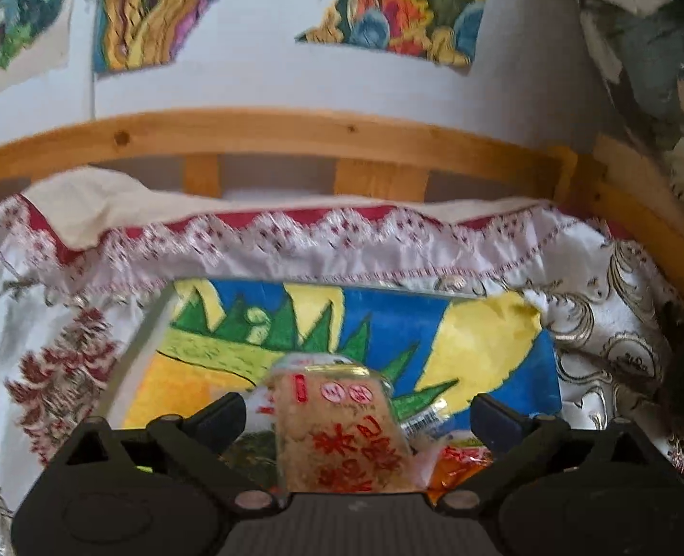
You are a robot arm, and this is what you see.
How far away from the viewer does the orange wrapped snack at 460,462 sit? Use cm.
Approximately 18.5 cm.

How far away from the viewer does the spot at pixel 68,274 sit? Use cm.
Approximately 31.7 cm.

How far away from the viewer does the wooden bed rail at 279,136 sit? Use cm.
Approximately 39.4 cm.

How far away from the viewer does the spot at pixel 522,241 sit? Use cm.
Approximately 36.9 cm.

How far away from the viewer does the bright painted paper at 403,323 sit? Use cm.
Approximately 31.6 cm.

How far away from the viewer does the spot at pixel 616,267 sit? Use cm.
Approximately 26.7 cm.

